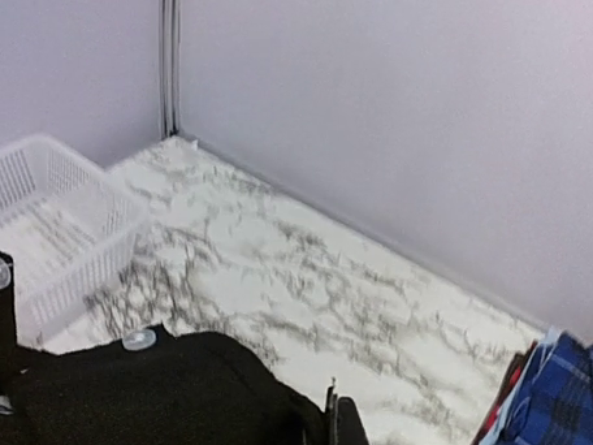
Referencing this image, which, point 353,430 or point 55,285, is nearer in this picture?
point 353,430

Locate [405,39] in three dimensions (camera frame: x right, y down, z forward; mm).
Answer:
(152, -254, 577)

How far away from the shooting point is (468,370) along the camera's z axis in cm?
56.6

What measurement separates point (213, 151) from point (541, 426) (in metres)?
0.774

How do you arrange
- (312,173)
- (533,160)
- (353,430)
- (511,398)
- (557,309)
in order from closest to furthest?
(353,430)
(511,398)
(533,160)
(557,309)
(312,173)

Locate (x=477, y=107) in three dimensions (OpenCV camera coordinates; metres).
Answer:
(0.246, -0.154, 0.560)

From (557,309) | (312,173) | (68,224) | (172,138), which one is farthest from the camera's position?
(172,138)

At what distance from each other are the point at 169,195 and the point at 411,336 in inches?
18.59

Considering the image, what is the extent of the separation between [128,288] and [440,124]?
50.4 centimetres

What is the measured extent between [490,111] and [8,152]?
30.45 inches

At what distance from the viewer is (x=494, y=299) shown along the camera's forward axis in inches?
26.19

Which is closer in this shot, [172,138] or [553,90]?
[553,90]

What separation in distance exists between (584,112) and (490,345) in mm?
351

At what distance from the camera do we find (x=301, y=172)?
2.664 ft

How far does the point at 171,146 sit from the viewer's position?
90.3 centimetres

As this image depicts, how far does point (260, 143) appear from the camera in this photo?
2.756 feet

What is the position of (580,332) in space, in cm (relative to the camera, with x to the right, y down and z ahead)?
(45.3, 18.2, 60.6)

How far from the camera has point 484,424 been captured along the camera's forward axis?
1.609ft

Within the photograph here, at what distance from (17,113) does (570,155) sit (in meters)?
0.868

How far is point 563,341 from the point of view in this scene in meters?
0.465

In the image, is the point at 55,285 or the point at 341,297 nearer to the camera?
the point at 55,285

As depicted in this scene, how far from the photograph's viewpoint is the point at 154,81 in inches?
35.11

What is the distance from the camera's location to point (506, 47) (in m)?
0.497
